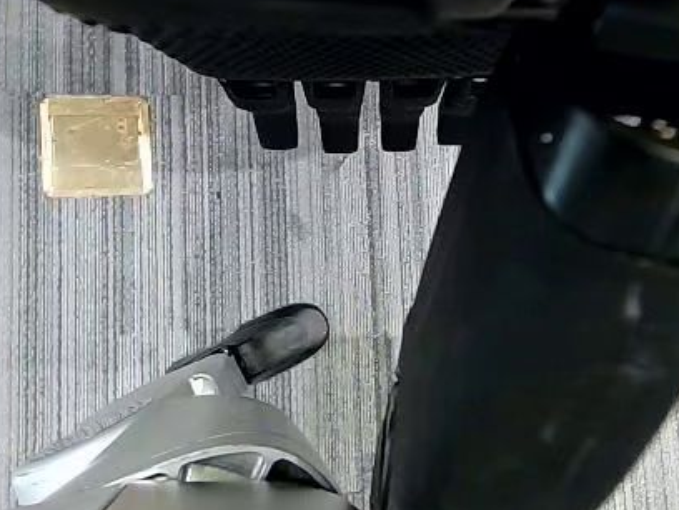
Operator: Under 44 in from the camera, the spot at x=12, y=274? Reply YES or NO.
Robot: YES
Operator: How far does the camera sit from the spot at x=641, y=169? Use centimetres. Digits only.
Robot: 4.0
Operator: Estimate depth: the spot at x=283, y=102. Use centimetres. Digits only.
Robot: 13.3
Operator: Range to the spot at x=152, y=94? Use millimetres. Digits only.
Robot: 611
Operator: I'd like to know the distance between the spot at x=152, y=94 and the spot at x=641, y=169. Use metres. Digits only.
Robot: 0.649
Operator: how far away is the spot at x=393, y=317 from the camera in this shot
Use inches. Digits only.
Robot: 25.0
